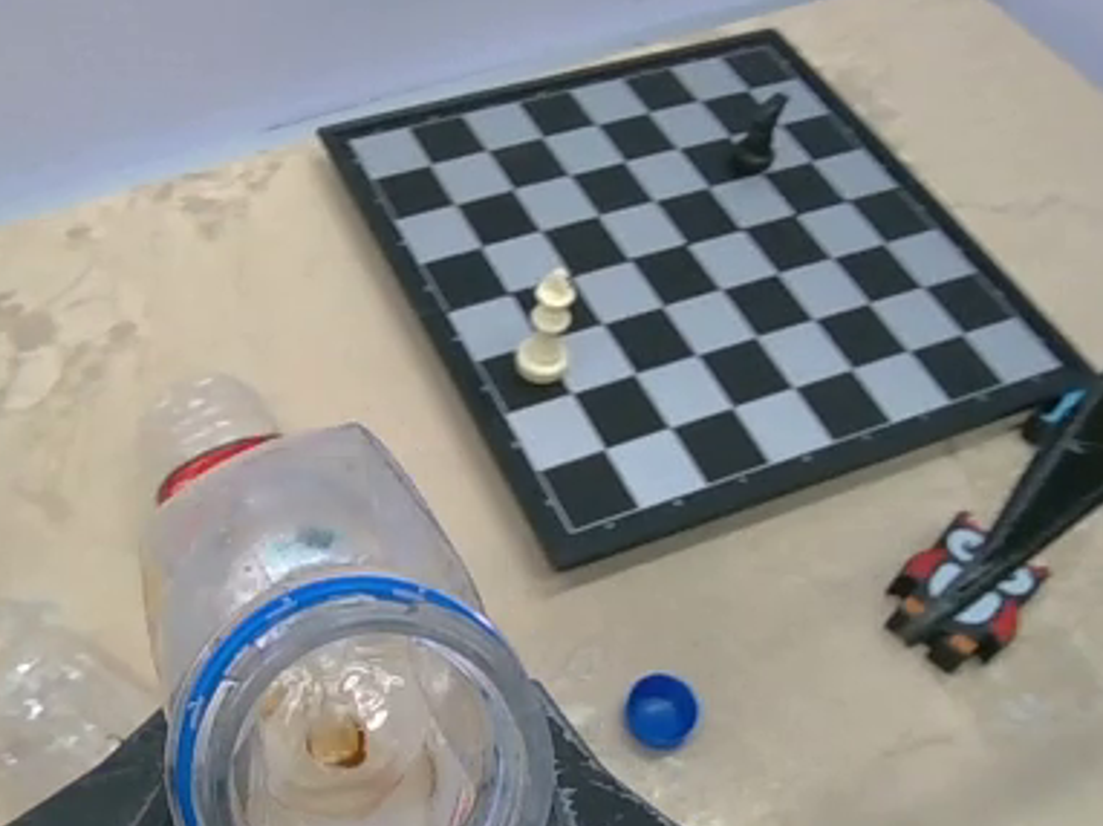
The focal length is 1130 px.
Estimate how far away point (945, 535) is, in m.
0.53
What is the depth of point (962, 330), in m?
0.59
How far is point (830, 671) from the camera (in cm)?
49.9
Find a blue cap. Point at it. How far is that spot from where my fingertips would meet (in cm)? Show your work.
Where the fingertips would meet: at (371, 692), depth ≈ 14.8 cm
Blue cap: at (662, 706), depth ≈ 48.3 cm
Forward = object depth - fingertip depth = 48.3 - 14.8 = 33.5 cm
Right of the fingertips ≈ 10.6 cm
Down from the fingertips ≈ 6.1 cm
Total distance = √(forward² + right² + down²) = √(33.5² + 10.6² + 6.1²) = 35.7 cm
